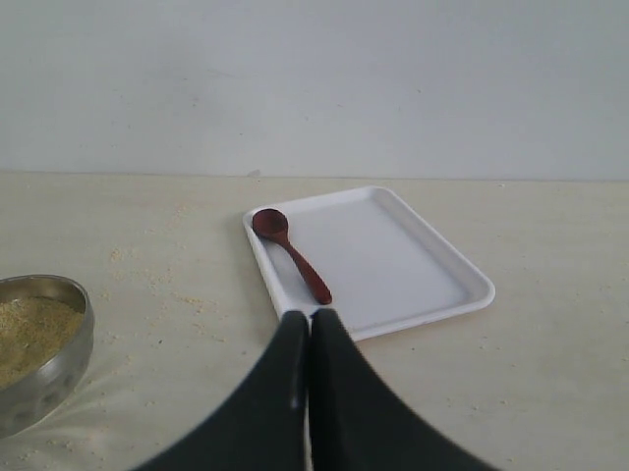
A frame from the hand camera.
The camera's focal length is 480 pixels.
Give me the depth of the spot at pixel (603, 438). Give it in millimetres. 318 mm
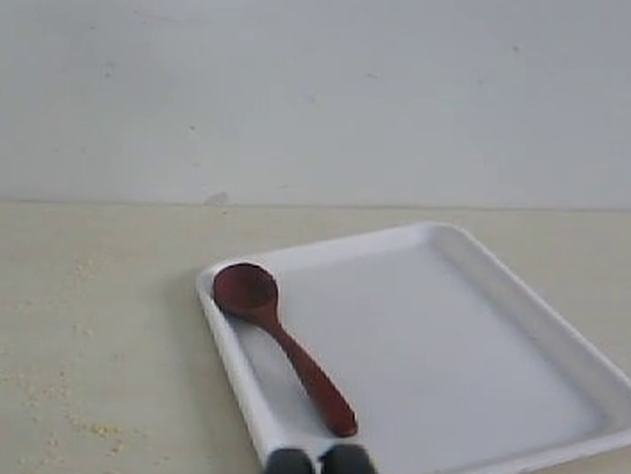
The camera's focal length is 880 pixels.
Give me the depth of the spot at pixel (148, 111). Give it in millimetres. 696 mm
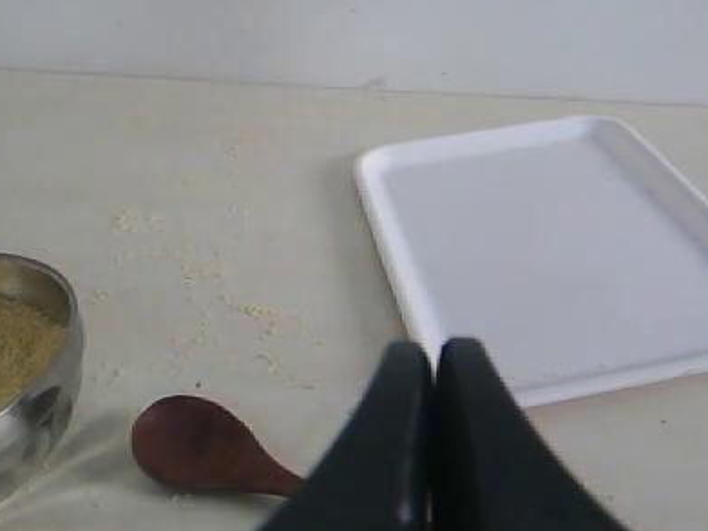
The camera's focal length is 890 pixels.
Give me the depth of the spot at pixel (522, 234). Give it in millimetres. 519 mm
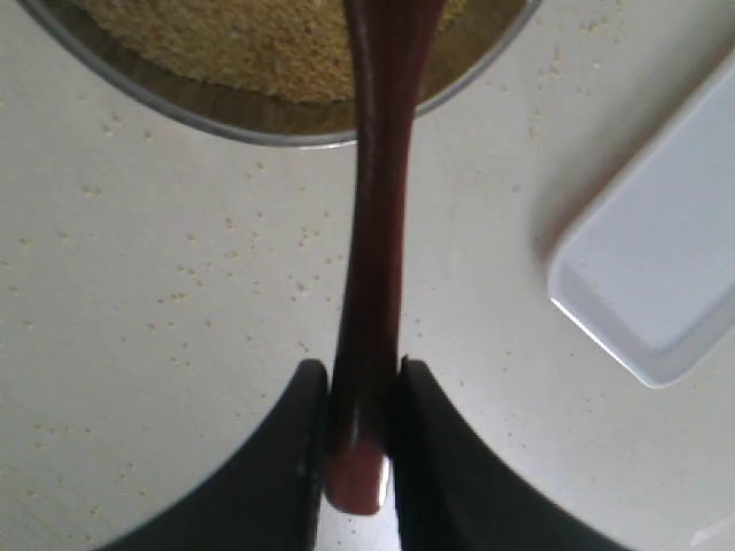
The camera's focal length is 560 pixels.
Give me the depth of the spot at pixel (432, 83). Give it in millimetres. 151 mm
